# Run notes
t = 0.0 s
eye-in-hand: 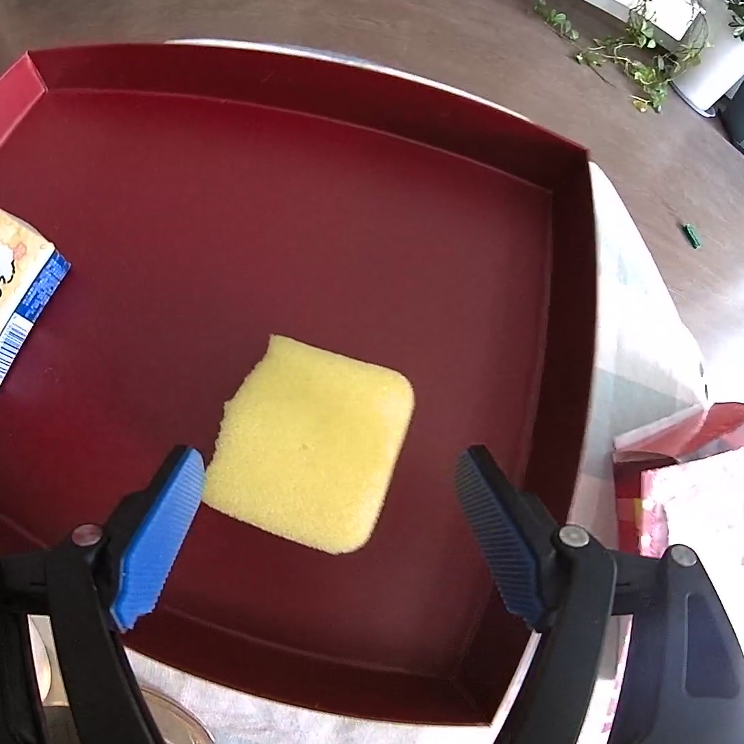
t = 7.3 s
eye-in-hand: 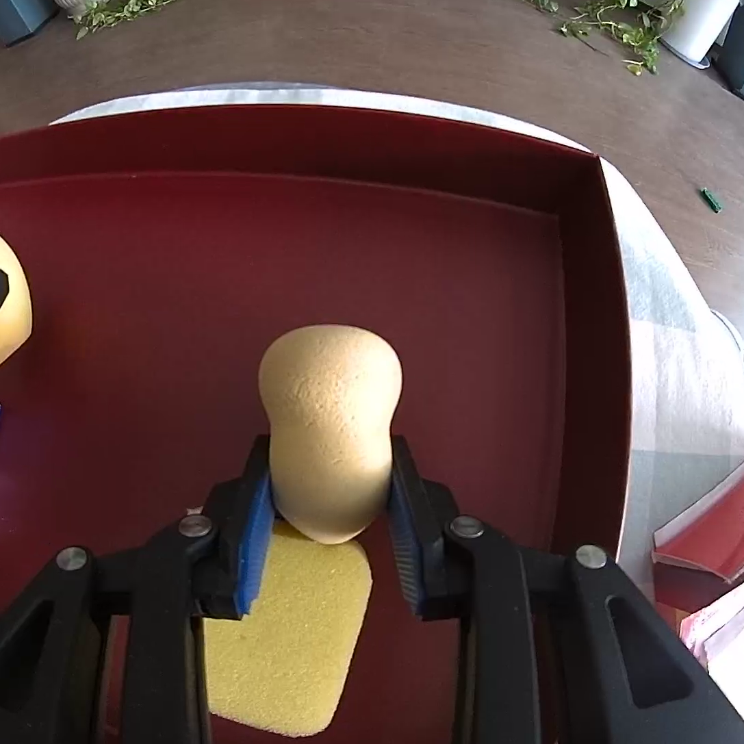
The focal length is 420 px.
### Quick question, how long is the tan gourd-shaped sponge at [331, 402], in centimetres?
5.7 cm

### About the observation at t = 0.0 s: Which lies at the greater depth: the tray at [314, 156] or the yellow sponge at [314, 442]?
the tray

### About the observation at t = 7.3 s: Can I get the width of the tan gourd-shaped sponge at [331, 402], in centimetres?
3.2 cm

